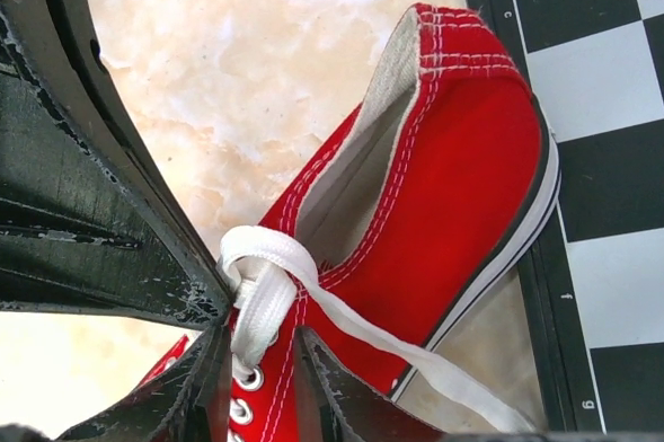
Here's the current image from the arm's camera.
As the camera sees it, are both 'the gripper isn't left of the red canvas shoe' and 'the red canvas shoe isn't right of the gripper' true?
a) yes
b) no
b) no
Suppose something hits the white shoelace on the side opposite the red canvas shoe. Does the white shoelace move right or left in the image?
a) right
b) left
a) right
